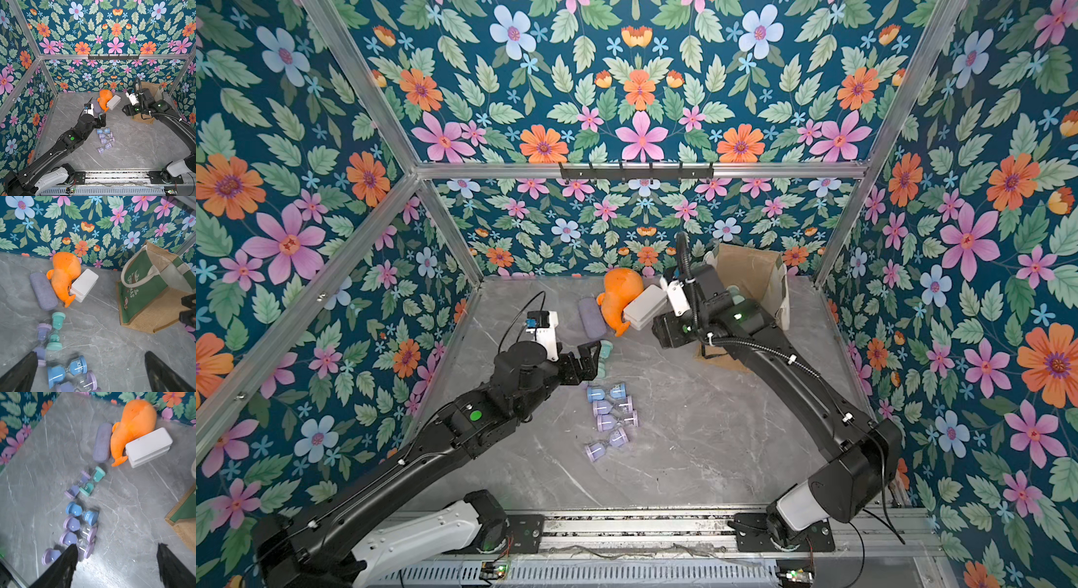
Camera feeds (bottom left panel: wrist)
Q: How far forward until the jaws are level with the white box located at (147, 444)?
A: around 12.4 in
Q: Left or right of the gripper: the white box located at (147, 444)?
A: right
